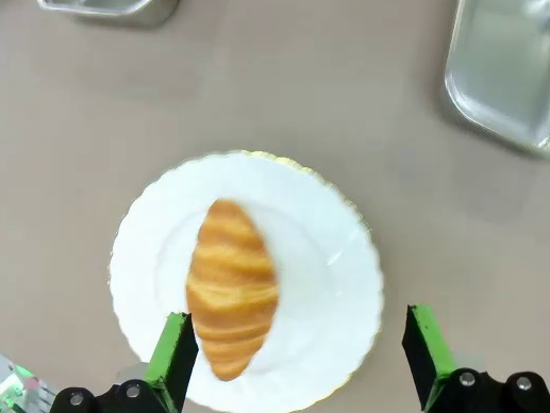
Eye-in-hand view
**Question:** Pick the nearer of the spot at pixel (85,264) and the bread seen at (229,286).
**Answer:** Pretty sure it's the bread seen at (229,286).

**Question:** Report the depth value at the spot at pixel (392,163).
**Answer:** Around 286 mm.

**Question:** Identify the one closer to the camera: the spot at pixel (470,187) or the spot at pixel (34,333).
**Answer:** That would be the spot at pixel (470,187).

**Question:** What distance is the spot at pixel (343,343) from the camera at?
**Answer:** Roughly 289 mm.

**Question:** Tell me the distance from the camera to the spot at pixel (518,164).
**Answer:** Roughly 273 mm from the viewpoint.

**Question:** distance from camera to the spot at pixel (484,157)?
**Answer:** 276 mm or so.

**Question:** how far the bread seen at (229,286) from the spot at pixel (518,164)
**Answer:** Just about 251 mm.

